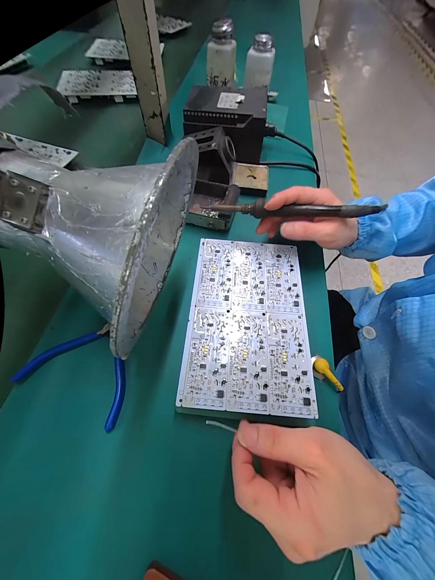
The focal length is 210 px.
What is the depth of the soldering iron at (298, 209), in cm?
25.9
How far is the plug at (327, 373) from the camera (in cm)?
23.6
